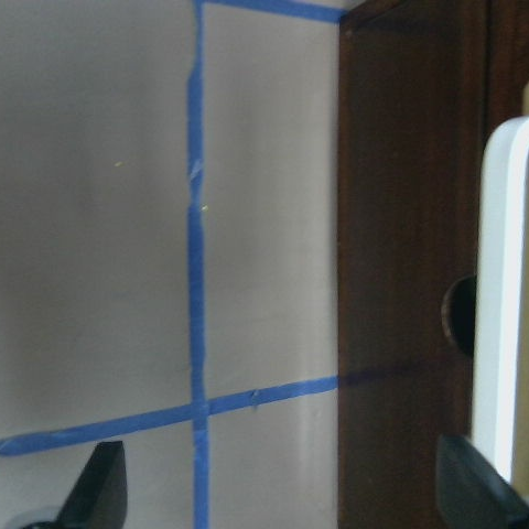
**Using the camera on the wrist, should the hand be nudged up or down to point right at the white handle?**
Up

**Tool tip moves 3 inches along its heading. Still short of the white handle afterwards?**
Nope

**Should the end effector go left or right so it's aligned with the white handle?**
Right

